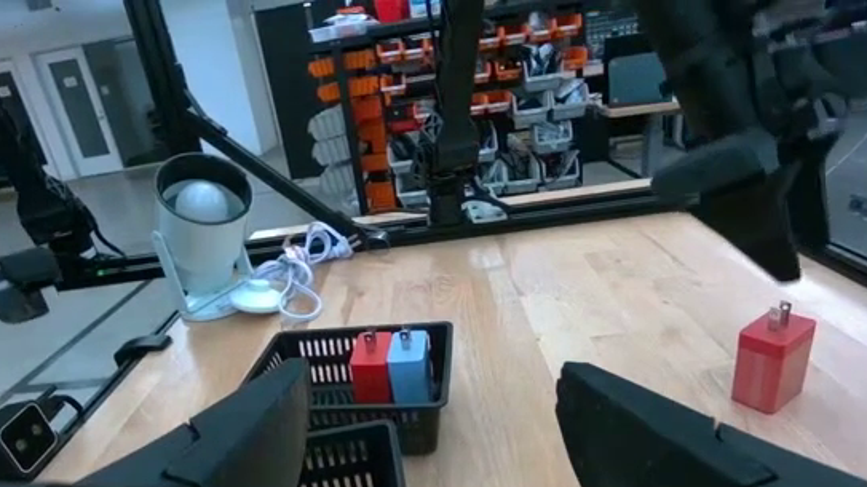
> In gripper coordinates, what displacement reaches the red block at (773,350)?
239 mm to the right; 96 mm down; 197 mm forward
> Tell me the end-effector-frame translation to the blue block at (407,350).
8 mm to the right; 121 mm down; 246 mm forward
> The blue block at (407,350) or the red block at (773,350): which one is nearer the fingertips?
blue block
